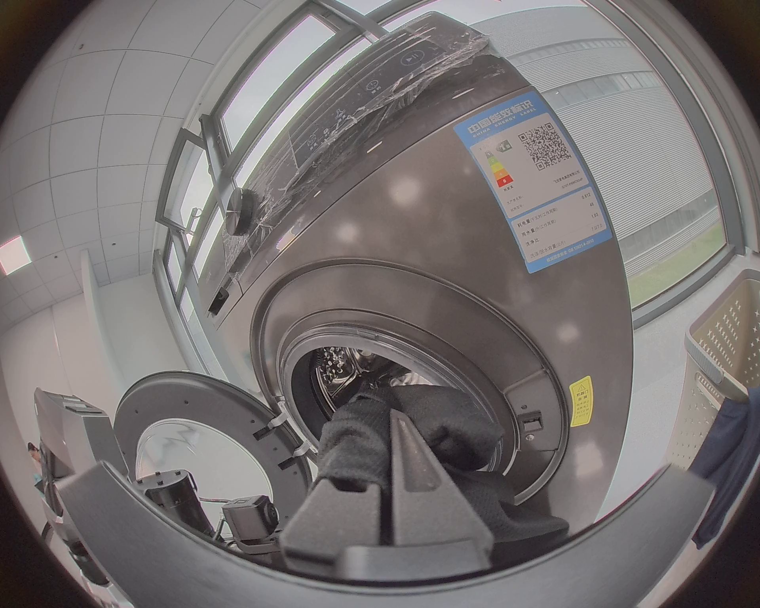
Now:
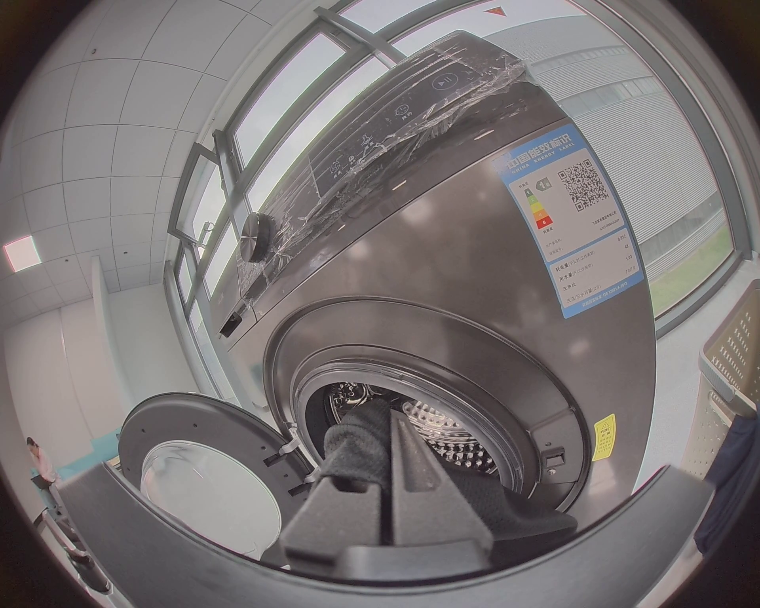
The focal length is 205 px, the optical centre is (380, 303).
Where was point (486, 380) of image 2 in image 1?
[458, 339]
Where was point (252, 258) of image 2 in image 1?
[236, 231]
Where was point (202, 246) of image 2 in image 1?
[190, 233]
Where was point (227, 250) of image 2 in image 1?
[215, 232]
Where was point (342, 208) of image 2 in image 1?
[318, 177]
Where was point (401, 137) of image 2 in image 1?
[370, 109]
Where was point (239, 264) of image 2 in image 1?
[225, 240]
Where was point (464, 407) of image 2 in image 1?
[439, 368]
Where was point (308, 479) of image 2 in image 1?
[297, 452]
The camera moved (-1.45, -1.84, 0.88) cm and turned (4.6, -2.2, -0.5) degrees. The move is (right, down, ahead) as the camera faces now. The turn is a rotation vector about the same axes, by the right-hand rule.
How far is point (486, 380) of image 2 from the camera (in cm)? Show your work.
Same point in image 1: (458, 339)
Lens distortion: too large to triangulate
Depth by eye ≈ 14.5 cm
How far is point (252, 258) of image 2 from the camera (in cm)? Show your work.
Same point in image 1: (236, 231)
Lens distortion: too large to triangulate
Depth by eye ≈ 20.7 cm
